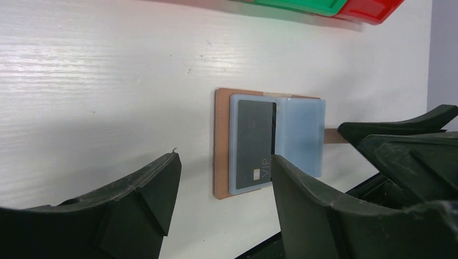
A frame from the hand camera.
Give the true size of the dark grey credit card at pixel x=256, y=113 along its longest axis.
(A) 4.0 centimeters (B) 8.6 centimeters
B
Find the distance between the dark grey credit card at pixel x=256, y=113 and the camera.
(A) 39.7 centimeters (B) 14.0 centimeters (C) 8.3 centimeters (D) 23.6 centimeters
D
